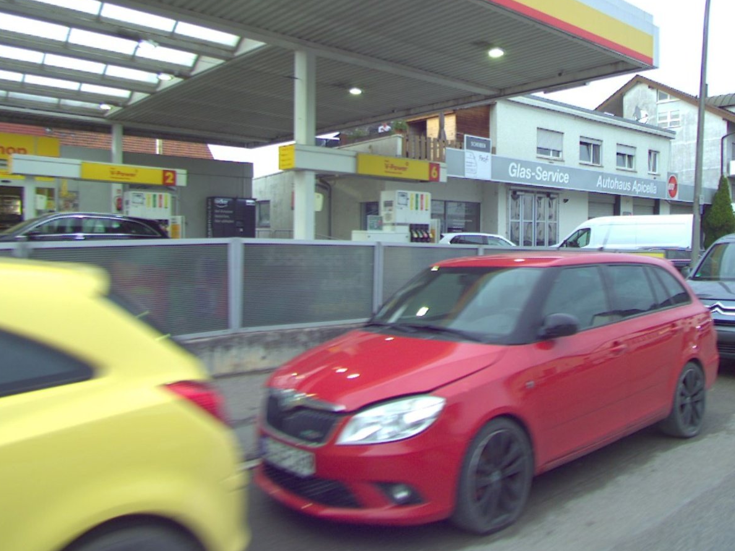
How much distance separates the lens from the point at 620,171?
93.5ft

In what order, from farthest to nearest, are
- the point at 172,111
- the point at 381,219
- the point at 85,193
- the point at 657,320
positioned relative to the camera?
the point at 85,193 > the point at 172,111 > the point at 381,219 > the point at 657,320

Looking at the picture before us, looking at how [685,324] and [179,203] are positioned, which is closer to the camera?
[685,324]

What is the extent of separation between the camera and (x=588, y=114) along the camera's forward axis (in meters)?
28.0

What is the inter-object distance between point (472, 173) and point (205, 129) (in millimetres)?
10063

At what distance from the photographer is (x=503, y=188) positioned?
24.7 meters

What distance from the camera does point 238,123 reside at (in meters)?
21.6

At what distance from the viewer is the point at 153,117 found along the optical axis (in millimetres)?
20606

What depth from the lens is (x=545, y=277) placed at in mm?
3897

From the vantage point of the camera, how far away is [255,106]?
18661 millimetres

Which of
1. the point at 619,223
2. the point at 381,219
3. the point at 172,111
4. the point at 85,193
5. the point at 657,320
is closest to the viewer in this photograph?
the point at 657,320

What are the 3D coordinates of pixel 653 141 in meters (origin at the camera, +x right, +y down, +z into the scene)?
(15.31, -6.88, 32.13)

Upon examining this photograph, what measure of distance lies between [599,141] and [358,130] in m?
13.5

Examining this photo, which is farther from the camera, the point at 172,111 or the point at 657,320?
the point at 172,111

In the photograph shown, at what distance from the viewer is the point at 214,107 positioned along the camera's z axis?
18.9 m

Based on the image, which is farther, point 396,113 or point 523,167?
point 523,167

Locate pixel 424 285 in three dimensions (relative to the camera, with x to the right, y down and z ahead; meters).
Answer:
(0.42, 0.07, 4.46)

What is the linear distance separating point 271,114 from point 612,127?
18027mm

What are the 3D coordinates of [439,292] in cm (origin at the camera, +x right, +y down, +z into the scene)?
(50, 11, 422)

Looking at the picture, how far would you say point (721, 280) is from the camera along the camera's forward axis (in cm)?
825

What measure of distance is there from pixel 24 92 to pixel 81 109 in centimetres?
296

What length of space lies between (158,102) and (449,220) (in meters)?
13.1

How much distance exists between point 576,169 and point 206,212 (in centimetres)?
1552
